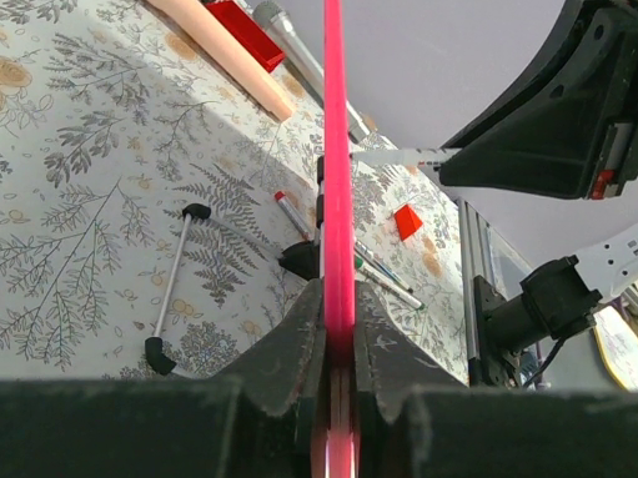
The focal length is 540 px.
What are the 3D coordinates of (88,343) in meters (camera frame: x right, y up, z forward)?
(-0.136, -0.062, 0.324)

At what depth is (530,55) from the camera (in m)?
0.791

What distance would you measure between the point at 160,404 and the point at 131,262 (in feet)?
1.195

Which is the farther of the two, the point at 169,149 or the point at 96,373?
the point at 169,149

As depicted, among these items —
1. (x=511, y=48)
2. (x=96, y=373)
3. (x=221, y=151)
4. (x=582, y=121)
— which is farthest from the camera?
(x=511, y=48)

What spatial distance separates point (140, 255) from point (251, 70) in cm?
30.7

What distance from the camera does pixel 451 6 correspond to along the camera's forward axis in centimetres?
77.3

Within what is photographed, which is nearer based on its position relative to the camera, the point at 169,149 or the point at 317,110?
the point at 169,149

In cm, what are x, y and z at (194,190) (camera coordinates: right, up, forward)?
(-10.7, 4.2, 46.9)

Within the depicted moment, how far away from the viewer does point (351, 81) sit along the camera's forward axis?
0.860 metres

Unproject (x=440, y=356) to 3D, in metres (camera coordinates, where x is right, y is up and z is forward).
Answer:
(0.134, -0.129, 0.589)

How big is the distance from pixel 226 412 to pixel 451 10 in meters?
0.842

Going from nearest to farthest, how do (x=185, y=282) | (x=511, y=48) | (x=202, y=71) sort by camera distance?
(x=185, y=282)
(x=202, y=71)
(x=511, y=48)

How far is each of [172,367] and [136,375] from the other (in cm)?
2.4

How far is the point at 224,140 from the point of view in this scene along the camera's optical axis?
543 millimetres

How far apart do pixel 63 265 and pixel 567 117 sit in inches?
12.12

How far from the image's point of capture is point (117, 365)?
1.077 feet

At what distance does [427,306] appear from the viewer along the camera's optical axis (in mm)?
633

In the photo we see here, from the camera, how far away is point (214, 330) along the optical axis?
39.5 cm

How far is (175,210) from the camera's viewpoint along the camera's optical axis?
1.437 feet

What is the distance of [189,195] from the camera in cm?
46.0

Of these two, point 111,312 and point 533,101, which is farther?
point 111,312

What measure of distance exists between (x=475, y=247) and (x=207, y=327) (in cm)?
56.9
